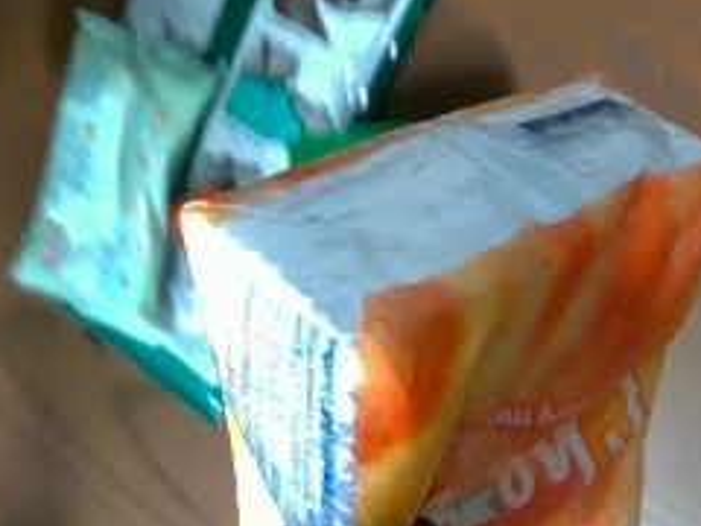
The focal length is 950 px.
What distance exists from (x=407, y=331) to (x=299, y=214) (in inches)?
0.74

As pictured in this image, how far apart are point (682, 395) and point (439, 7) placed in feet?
0.58

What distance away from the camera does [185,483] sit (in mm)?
452

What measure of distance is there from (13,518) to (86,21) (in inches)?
10.44

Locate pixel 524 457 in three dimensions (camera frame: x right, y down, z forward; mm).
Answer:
(20, 22, 109)

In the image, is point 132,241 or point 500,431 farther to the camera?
point 132,241

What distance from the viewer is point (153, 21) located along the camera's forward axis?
0.43 meters

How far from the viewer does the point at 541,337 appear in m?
0.10

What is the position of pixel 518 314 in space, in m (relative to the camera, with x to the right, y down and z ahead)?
(0.016, 0.005, 0.089)

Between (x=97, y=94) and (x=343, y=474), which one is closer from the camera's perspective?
(x=343, y=474)

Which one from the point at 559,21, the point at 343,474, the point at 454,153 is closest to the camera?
the point at 343,474

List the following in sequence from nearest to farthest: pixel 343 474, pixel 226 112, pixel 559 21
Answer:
pixel 343 474 → pixel 559 21 → pixel 226 112

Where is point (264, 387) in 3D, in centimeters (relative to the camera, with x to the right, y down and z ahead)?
(-0.8, 1.1, 8.7)

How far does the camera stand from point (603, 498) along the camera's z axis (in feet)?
0.40

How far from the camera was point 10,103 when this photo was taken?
48.9 cm

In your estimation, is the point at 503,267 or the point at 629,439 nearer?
the point at 503,267

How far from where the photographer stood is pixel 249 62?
0.40m

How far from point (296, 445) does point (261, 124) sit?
328 millimetres

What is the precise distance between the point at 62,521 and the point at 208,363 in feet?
0.46

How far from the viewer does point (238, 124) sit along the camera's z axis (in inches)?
16.00

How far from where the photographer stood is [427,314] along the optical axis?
7.8cm

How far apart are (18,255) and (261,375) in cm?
39.0

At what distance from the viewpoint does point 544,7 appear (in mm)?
360
